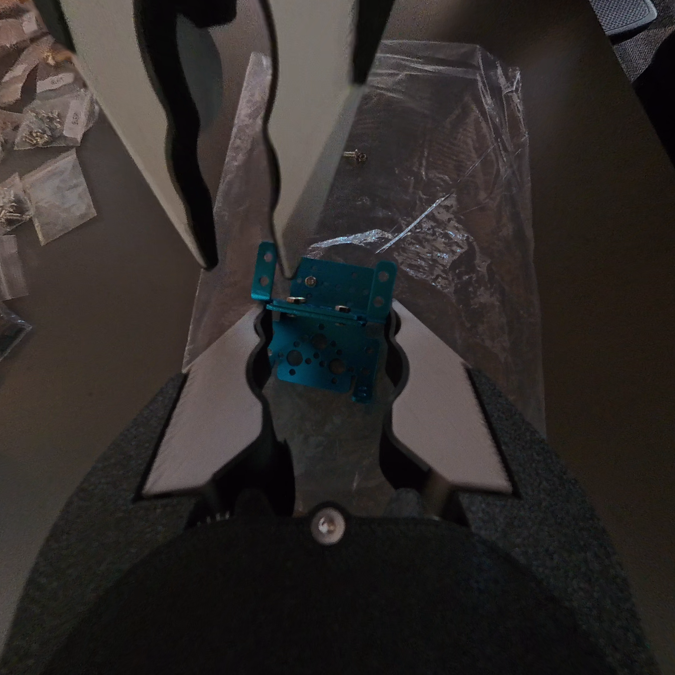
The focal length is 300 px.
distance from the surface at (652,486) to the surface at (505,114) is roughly 0.200 m
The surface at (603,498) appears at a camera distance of 0.129 m.
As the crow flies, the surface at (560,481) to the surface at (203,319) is 0.158 m.
